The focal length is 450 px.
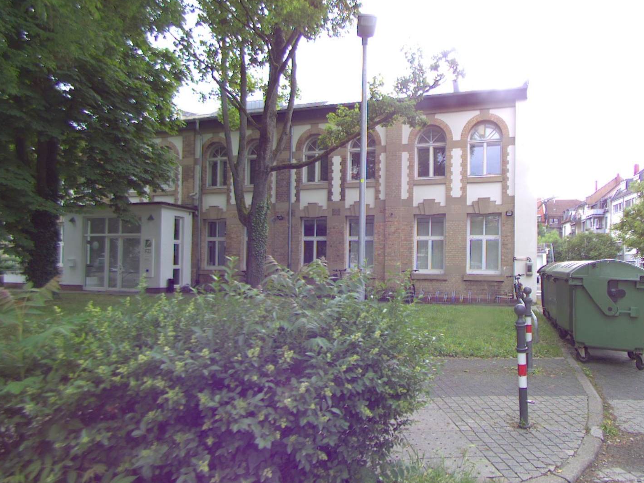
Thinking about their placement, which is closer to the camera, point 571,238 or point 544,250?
point 571,238

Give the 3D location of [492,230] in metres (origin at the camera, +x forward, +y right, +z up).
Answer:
(17.17, 6.74, 0.42)

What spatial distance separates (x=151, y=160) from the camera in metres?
15.2

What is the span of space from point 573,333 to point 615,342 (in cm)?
53

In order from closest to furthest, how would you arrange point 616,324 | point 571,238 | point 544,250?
point 616,324
point 571,238
point 544,250

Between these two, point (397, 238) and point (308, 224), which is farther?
point (308, 224)

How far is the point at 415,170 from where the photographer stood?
22.1 metres

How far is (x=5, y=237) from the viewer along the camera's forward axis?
12000 millimetres

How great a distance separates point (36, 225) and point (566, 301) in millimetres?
15079

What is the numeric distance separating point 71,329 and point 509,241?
1401 cm

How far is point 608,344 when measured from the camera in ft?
19.2

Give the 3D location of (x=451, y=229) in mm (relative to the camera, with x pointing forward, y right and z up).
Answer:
(17080, 5070, 458)

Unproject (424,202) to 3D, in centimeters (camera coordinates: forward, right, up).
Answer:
(1744, 408, 148)

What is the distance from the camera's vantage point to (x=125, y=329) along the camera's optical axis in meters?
7.68

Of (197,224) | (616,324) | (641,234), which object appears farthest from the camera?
(641,234)

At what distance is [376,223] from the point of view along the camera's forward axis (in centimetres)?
1824

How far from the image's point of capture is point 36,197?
495 inches

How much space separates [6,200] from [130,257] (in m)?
10.8

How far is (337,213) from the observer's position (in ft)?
62.0

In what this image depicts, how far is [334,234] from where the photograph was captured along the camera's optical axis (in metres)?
18.9

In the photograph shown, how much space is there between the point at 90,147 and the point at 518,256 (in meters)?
14.4

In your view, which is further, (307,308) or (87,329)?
(307,308)

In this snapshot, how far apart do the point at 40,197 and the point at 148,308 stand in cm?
493
